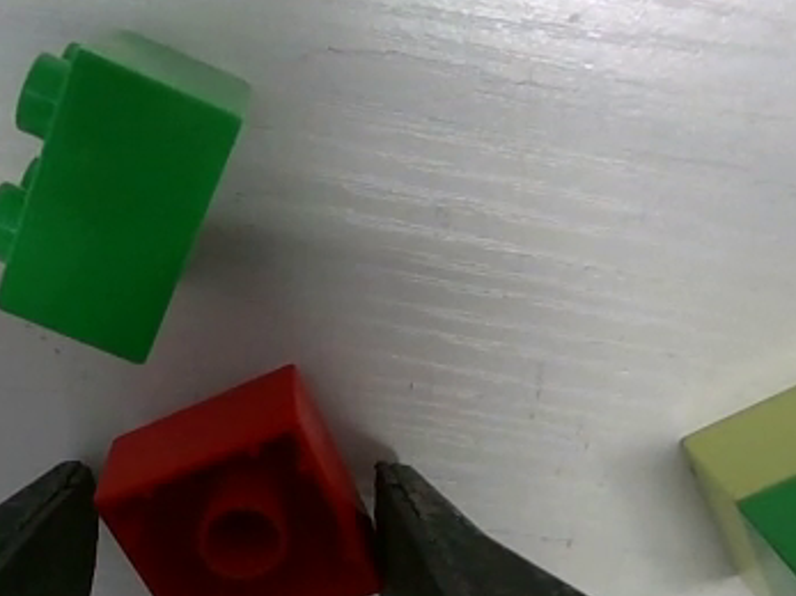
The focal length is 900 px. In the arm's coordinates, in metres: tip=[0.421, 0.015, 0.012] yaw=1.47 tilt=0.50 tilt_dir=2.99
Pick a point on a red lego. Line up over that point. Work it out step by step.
Red lego: pixel (228, 500)
Spot straight below the gripper: (232, 483)
Error right in the image ~ 0.000 m
Error up in the image ~ 0.008 m
Image right, in the arm's axes = (cos(yaw), sin(yaw)) = (cos(1.47), sin(1.47)) = (0.101, 0.995)
Image up, in the arm's axes = (-sin(yaw), cos(yaw)) = (-0.995, 0.101)
Move = error right * image right + error up * image up = 0.000 * (0.101, 0.995) + 0.008 * (-0.995, 0.101) = (-0.008, 0.001) m
Target = tip + move = (0.421, 0.015) + (-0.008, 0.001) = (0.413, 0.016) m
Distance to move = sqrt((-0.008)**2 + 0.001**2) = 0.008 m
Already lined up (within 0.02 m)? 0.008 < 0.02, so yes
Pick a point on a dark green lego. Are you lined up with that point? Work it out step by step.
Dark green lego: pixel (136, 122)
Spot straight below the gripper: (232, 483)
Error right in the image ~ -0.008 m
Error up in the image ~ 0.061 m
Image right, in the arm's axes = (cos(yaw), sin(yaw)) = (cos(1.47), sin(1.47)) = (0.101, 0.995)
Image up, in the arm's axes = (-sin(yaw), cos(yaw)) = (-0.995, 0.101)
Move = error right * image right + error up * image up = -0.008 * (0.101, 0.995) + 0.061 * (-0.995, 0.101) = (-0.062, -0.002) m
Target = tip + move = (0.421, 0.015) + (-0.062, -0.002) = (0.359, 0.013) m
Distance to move = sqrt((-0.062)**2 + (-0.002)**2) = 0.062 m
Lined up (within 0.02 m)? 0.062 >= 0.02, so no
